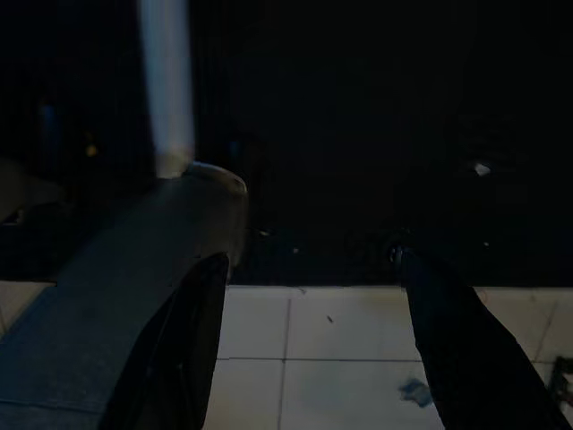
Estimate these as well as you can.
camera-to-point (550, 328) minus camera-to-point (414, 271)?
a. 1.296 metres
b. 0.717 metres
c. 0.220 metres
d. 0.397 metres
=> b.
